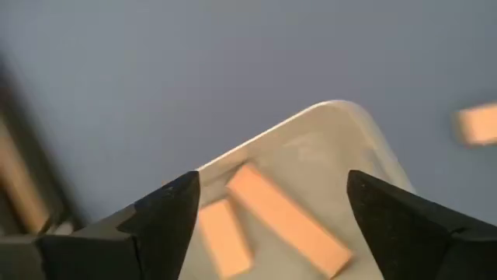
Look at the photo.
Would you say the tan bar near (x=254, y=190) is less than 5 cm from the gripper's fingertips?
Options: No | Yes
No
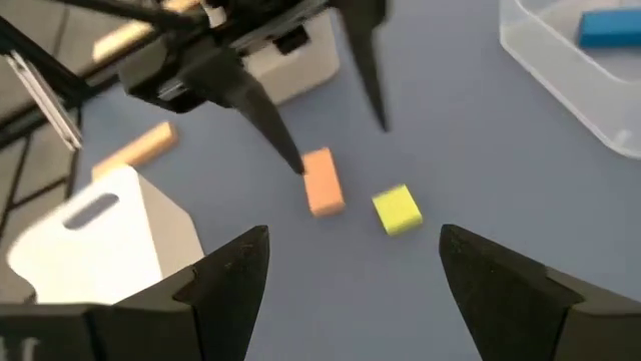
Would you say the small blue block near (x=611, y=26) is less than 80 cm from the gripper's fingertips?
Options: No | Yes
Yes
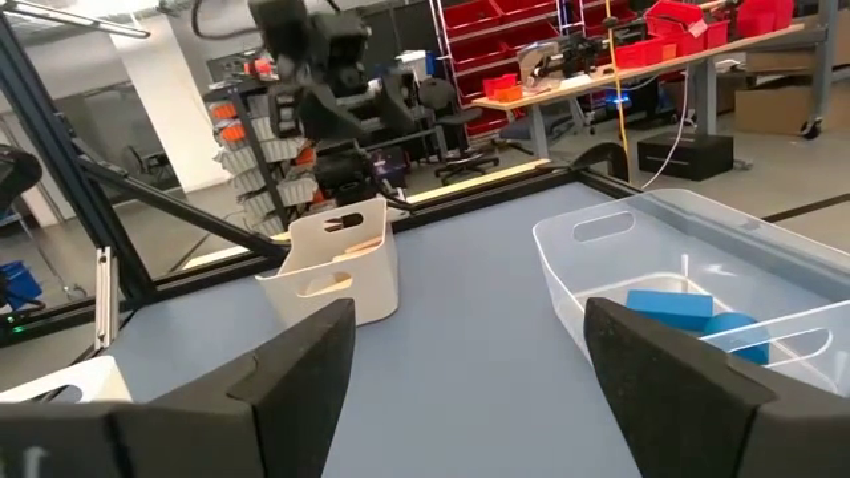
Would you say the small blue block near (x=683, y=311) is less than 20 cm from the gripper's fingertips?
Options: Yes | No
No
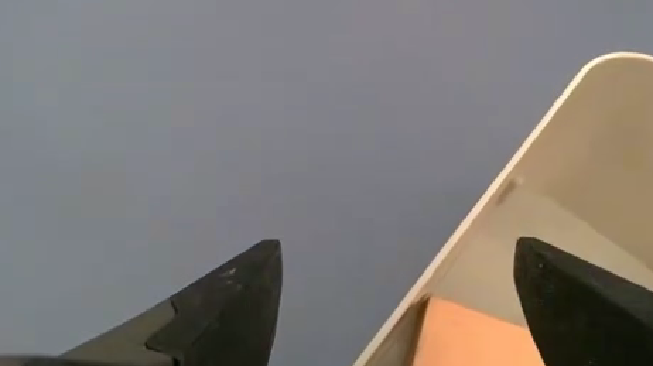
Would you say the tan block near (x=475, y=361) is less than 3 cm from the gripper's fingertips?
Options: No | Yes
No
